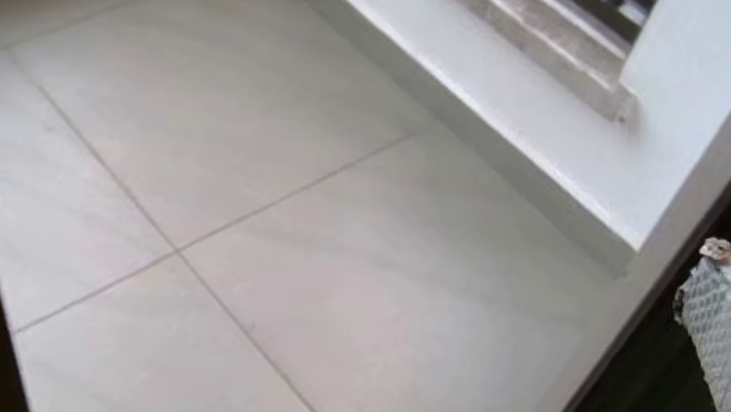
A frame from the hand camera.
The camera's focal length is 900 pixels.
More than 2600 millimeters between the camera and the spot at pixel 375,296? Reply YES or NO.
NO

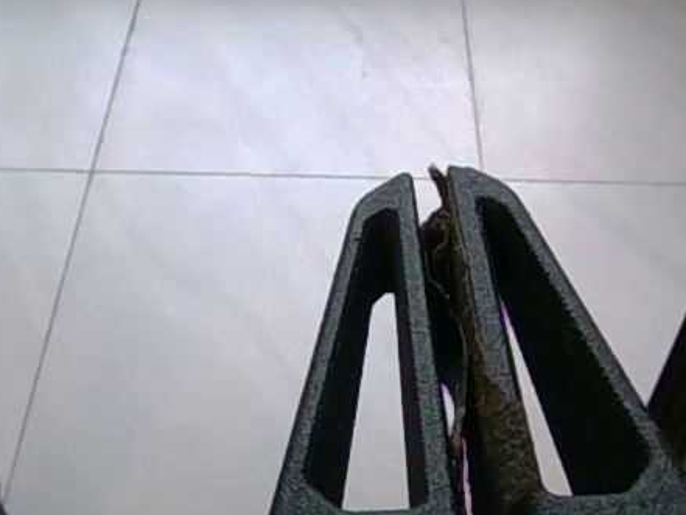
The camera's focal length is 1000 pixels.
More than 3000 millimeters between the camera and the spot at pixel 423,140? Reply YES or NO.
NO

